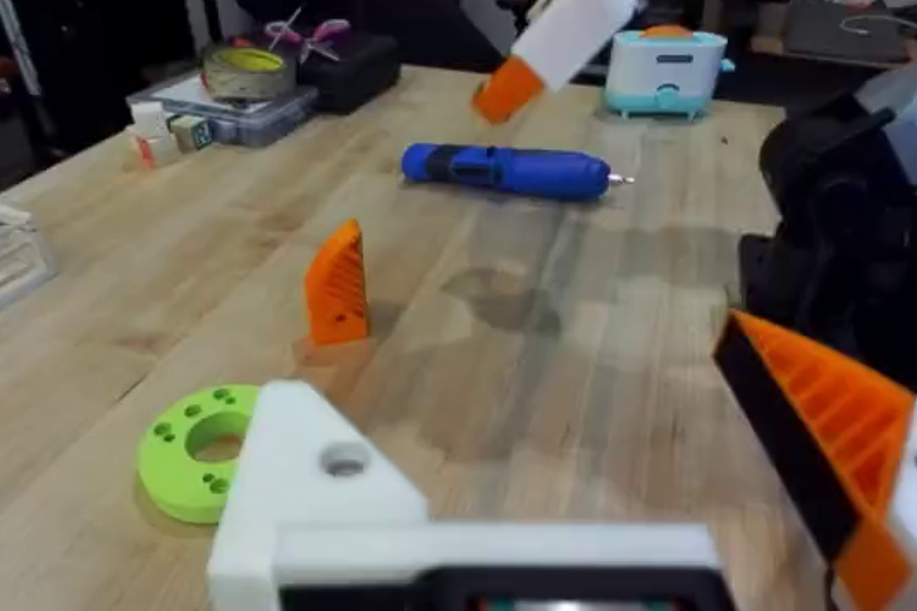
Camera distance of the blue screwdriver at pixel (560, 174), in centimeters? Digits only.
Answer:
59.4
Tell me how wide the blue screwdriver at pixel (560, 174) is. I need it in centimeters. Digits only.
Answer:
4.0
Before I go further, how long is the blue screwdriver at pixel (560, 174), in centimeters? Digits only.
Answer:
24.1
